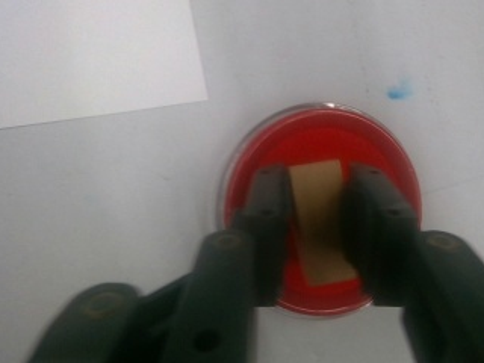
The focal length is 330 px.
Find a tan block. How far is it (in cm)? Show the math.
Position in the image: (318, 223)
Edge pixels: (313, 163), (329, 283)
Size in pixels = sqrt((329 - 313)^2 + (283 - 163)^2) = 121 px
Actual size ≈ 3.5 cm
Depth = focal length * actual size / size in pixels = 330 * 3.5 / 121 = 9.5 cm
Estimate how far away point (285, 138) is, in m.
0.12
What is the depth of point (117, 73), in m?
0.12
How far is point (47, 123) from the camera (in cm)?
11.1
